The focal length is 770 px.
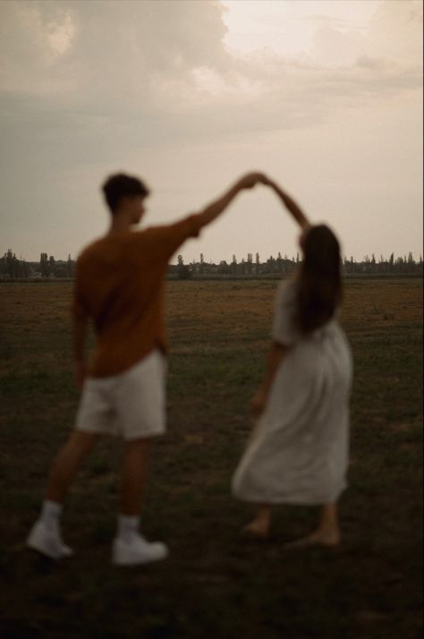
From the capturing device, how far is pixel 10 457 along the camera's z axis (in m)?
6.90

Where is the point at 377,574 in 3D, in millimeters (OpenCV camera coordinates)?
(866, 1328, 4039)

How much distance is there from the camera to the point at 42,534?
13.5 ft

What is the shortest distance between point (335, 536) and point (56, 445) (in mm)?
3727

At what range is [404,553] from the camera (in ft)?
14.3

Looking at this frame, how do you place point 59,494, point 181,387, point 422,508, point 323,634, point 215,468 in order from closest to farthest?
point 323,634 < point 59,494 < point 422,508 < point 215,468 < point 181,387

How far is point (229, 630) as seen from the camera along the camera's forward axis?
11.0ft

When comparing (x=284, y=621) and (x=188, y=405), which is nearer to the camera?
(x=284, y=621)

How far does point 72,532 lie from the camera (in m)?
4.72

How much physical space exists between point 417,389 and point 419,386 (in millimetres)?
307

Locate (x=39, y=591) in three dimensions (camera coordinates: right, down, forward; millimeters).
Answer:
(-850, 1340, 3820)

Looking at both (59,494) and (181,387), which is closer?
(59,494)

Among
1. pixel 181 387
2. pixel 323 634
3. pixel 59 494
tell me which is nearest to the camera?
pixel 323 634

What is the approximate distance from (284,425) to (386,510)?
4.56ft

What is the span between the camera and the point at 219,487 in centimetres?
570

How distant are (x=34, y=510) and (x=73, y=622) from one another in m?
1.91

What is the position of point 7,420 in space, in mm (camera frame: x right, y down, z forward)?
(-2297, 1131, 8695)

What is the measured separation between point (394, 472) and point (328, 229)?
2.80 m

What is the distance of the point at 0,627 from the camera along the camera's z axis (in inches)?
136

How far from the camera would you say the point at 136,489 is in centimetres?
398

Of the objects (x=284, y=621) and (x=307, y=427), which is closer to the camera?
(x=284, y=621)

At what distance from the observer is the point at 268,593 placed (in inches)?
146

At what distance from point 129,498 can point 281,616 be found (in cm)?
98
